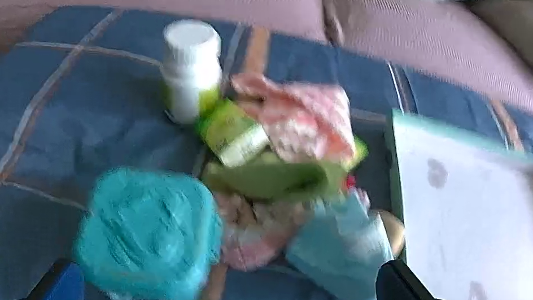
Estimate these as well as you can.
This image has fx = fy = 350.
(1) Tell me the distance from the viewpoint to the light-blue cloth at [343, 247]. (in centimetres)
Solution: 20.0
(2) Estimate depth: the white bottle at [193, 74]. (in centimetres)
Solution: 31.2
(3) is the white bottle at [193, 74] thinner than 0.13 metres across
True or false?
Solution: True.
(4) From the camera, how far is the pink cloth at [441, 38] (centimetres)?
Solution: 57.4
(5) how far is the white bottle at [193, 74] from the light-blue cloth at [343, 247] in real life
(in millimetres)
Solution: 203
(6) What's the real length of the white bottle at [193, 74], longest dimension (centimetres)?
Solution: 10.4
